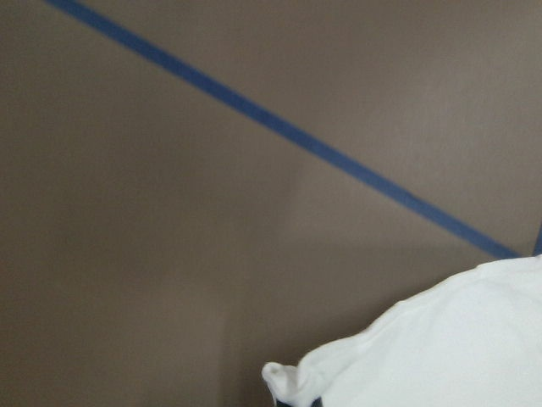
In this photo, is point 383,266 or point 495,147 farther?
point 495,147

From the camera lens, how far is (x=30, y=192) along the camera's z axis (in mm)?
212

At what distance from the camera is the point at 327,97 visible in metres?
0.249

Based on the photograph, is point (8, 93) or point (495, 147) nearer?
point (8, 93)

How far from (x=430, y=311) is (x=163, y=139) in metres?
0.185

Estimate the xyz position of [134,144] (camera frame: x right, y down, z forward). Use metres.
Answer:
(-0.078, -0.035, 0.225)

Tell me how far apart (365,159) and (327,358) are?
11.9cm

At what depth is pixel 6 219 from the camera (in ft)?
0.683

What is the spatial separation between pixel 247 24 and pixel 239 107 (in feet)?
0.181

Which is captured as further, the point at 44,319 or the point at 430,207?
the point at 430,207

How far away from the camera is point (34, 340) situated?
202mm

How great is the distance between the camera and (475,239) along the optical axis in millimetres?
250

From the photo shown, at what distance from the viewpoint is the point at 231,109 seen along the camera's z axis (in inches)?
9.34

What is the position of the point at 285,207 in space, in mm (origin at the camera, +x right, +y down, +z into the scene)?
(9, 1, 234)

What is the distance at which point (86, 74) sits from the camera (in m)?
0.226

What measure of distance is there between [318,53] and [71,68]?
5.85 inches

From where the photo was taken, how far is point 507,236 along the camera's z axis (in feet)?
0.835

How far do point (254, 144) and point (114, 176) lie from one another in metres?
0.082

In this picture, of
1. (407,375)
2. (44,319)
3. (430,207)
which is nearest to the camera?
(44,319)

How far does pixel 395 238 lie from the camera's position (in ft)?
0.793

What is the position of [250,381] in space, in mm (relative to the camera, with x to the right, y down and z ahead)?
(-12, 96, 215)

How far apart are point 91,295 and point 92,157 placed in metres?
0.076

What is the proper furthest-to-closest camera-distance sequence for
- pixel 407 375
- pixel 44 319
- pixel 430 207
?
pixel 430 207 > pixel 407 375 > pixel 44 319
